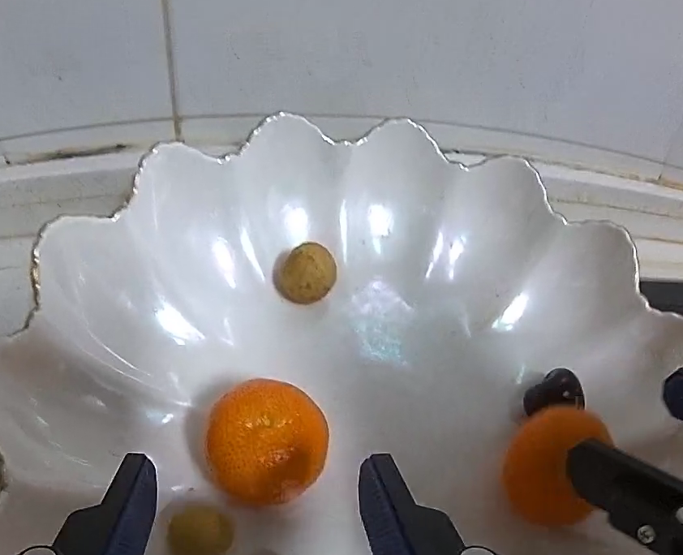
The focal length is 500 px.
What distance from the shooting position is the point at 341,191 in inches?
9.75

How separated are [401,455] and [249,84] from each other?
0.192 meters

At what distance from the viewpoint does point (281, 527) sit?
166 millimetres

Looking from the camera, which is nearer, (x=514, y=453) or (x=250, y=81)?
(x=514, y=453)

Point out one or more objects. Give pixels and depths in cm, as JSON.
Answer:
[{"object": "white bowl", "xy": [668, 346], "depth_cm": 19.3}, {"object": "small green fruit", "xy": [199, 532], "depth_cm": 14.6}]

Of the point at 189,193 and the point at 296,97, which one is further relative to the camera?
the point at 296,97

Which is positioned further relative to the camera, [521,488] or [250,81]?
[250,81]

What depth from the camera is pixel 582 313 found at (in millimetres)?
231

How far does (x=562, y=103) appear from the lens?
27.4 centimetres

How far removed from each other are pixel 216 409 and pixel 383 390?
8.3 centimetres

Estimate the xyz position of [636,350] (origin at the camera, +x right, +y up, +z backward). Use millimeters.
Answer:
(143, -29, -207)

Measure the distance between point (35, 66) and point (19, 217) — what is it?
94 mm

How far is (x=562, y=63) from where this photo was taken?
25.2 cm

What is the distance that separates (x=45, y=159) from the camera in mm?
242

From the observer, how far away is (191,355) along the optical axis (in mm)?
202

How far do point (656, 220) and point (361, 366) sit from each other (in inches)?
11.19

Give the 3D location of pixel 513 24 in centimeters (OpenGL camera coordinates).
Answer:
(9.7, 13.6, -23.2)

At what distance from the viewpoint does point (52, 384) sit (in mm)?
145
